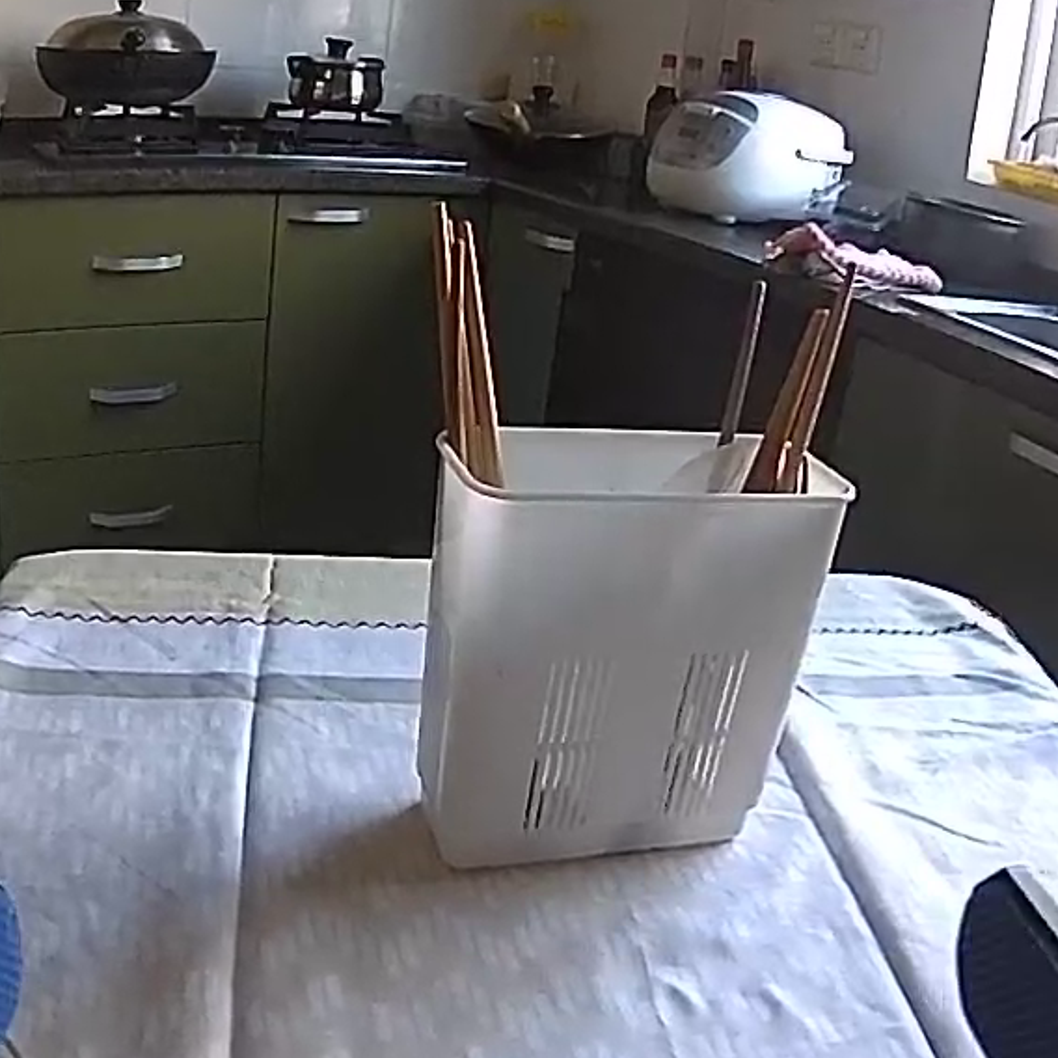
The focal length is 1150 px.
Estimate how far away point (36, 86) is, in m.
1.958
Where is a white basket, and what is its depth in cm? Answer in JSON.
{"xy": [613, 636], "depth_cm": 39.1}
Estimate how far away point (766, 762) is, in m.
0.441
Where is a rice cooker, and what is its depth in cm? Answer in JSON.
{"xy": [729, 157], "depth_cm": 165.1}
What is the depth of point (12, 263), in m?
1.612
